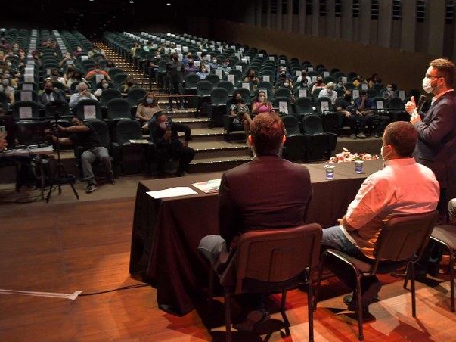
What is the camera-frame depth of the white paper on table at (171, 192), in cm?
312.3
